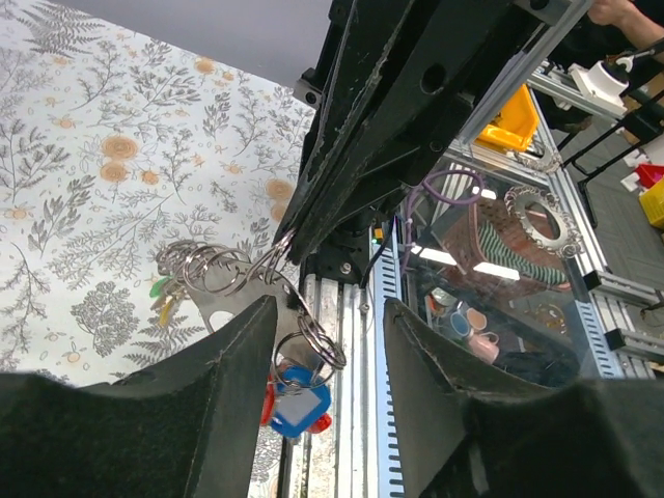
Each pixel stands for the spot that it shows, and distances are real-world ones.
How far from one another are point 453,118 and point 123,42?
2.016 feet

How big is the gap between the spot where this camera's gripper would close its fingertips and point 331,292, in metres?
0.345

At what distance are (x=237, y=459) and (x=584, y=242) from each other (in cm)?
86.0

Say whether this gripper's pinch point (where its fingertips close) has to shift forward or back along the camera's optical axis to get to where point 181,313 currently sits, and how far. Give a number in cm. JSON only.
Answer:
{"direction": "forward", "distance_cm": 25.9}

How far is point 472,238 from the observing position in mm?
652

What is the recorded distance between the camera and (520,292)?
24.64 inches

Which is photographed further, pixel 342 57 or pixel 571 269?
pixel 571 269

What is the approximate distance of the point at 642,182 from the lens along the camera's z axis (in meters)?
3.099

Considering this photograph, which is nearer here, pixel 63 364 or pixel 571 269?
pixel 63 364

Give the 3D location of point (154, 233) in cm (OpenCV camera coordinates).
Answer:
(-20.0, -2.3, 44.5)

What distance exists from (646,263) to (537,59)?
2562mm

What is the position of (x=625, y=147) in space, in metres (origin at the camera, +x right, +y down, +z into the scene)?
(2.385, -0.875, 3.268)

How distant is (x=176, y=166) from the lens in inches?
19.89

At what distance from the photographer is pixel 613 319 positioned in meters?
0.682

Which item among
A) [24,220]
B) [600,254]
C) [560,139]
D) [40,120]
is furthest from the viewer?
[560,139]

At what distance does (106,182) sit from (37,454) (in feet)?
1.612

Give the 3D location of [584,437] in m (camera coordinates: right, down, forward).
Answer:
(0.023, 0.017, 0.036)

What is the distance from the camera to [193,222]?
1.547 feet

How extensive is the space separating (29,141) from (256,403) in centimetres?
49.1

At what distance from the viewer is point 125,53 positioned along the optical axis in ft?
1.901

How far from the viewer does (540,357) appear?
568 mm

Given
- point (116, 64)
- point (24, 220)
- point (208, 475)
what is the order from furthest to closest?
point (116, 64)
point (24, 220)
point (208, 475)

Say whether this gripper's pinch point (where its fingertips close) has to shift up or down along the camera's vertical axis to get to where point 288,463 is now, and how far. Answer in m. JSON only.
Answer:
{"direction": "down", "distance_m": 0.175}

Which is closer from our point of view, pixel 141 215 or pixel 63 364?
pixel 63 364

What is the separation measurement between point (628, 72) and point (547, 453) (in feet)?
5.221

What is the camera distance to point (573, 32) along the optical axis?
4.093ft

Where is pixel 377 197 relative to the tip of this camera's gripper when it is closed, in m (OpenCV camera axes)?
(0.024, -0.045, 0.038)
